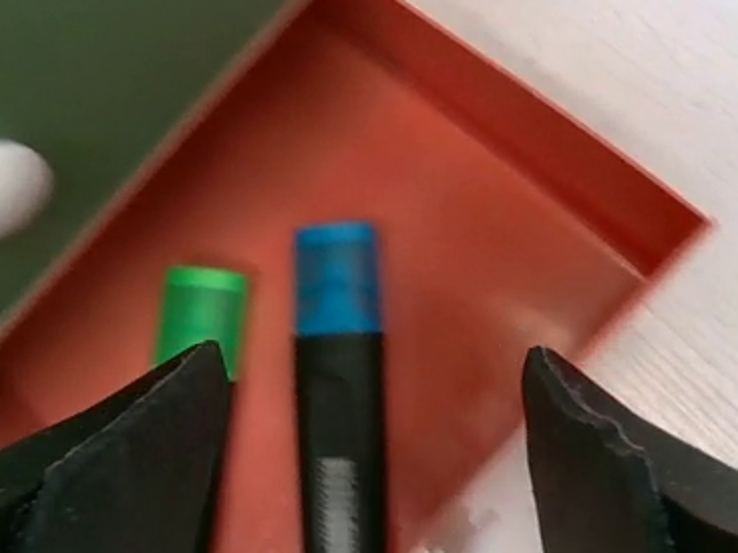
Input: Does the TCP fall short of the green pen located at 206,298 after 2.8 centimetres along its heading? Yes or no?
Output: Yes
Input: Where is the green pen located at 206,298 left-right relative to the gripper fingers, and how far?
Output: Left by 5.3 centimetres
